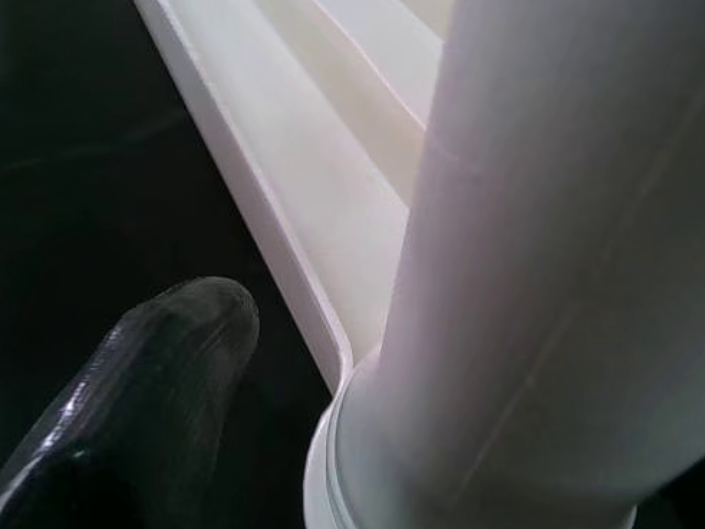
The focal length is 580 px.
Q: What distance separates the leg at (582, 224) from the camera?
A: 0.073 meters
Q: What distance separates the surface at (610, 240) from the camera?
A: 0.071 meters
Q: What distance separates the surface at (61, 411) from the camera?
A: 0.066 meters
